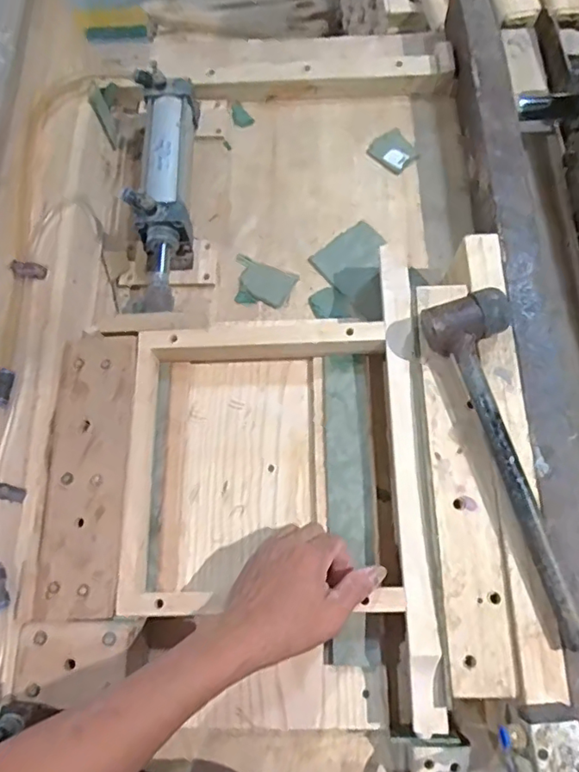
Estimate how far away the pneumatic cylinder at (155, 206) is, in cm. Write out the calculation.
Endpoints: (157, 69), (147, 313)
Actual size: about 30.6 cm
Size in the image = sqrt((157 - 147)^2 + (313 - 69)^2) = 244 px
Focal length: about 540 px
Distance = focal length * actual size / size in the image = 540 * 30.6 / 244 = 67.7 cm
